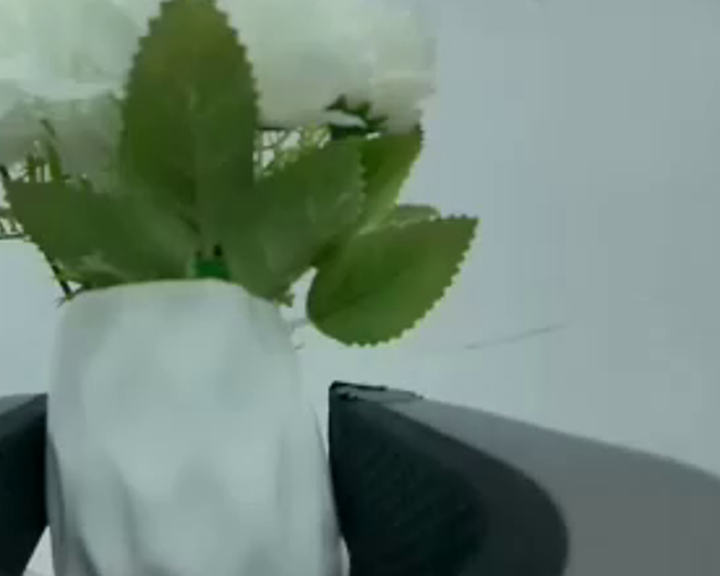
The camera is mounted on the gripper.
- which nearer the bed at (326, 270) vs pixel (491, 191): Not in the image
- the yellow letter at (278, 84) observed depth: No yellow letter in this image
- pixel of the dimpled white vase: (196, 540)
